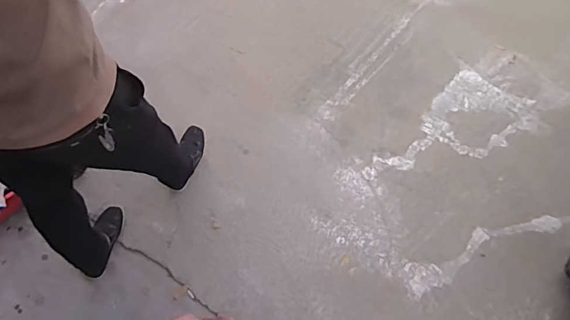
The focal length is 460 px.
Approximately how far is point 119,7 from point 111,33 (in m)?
0.473

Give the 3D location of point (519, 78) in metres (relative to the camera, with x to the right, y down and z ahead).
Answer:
(1.015, -0.364, 2.155)

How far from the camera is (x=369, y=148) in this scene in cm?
189.7

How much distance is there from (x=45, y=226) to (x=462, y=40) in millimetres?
1931

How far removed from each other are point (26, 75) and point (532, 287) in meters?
1.647

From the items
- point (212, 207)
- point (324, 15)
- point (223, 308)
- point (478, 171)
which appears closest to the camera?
point (223, 308)

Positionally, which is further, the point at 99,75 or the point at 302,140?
the point at 302,140

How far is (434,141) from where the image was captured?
6.366 ft

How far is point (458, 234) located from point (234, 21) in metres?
1.408

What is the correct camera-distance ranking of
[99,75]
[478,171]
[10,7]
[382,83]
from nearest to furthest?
1. [10,7]
2. [99,75]
3. [478,171]
4. [382,83]

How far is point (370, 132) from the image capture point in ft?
6.342

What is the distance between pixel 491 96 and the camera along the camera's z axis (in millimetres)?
2080

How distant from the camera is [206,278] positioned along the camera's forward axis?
5.287ft

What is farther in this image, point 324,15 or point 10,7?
point 324,15

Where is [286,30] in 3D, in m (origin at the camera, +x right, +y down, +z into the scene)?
(0.005, -0.636, 2.261)

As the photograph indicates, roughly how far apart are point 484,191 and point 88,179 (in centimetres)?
147.3

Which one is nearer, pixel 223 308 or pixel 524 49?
pixel 223 308

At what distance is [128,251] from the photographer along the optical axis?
163.2 cm

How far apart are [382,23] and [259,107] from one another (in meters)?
0.815

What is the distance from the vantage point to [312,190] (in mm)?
1794

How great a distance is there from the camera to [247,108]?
1936mm

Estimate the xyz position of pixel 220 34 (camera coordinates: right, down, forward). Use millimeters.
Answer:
(-319, -616, 2218)

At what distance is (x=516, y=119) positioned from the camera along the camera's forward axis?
6.623ft
